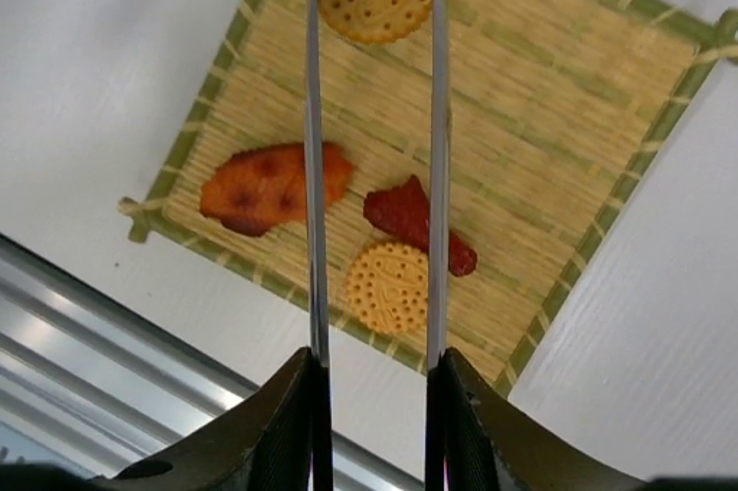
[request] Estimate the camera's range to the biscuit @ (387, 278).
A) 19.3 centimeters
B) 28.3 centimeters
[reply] B) 28.3 centimeters
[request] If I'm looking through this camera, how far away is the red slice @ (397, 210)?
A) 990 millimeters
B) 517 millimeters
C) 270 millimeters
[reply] C) 270 millimeters
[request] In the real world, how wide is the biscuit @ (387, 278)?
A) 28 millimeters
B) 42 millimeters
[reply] B) 42 millimeters
